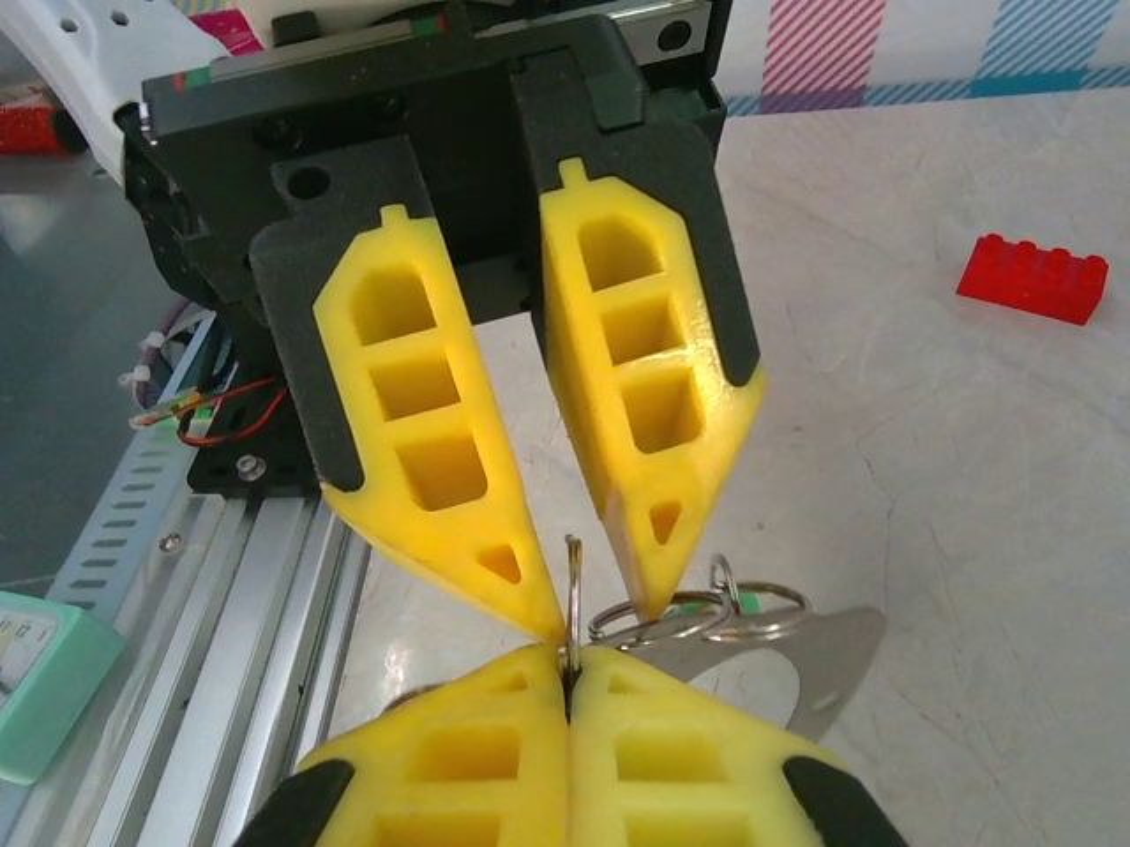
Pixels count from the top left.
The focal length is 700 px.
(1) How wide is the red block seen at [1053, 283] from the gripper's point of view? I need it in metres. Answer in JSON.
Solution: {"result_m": 0.033}
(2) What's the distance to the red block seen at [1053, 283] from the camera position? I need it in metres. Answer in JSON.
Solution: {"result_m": 0.359}
